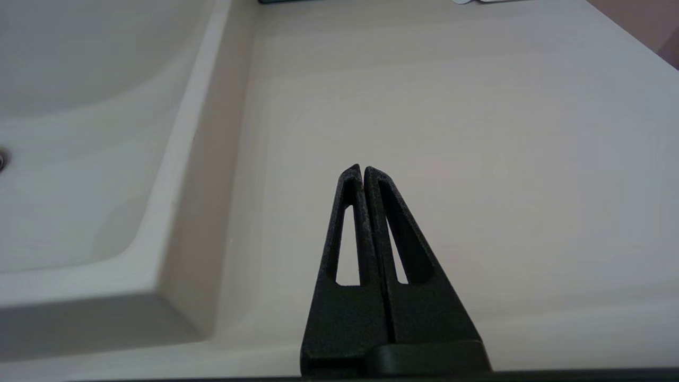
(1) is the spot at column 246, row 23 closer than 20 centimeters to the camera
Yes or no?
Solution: No
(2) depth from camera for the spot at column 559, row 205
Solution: 21.9 centimeters
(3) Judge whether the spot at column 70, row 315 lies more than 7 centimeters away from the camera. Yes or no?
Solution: Yes
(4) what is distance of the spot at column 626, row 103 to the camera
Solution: 27.2 centimeters
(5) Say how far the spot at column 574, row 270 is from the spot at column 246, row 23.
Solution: 35.1 centimeters
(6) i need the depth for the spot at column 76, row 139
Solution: 35.1 centimeters
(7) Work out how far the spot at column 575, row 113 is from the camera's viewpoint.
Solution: 26.9 centimeters
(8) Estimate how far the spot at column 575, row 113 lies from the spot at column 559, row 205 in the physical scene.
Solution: 9.8 centimeters
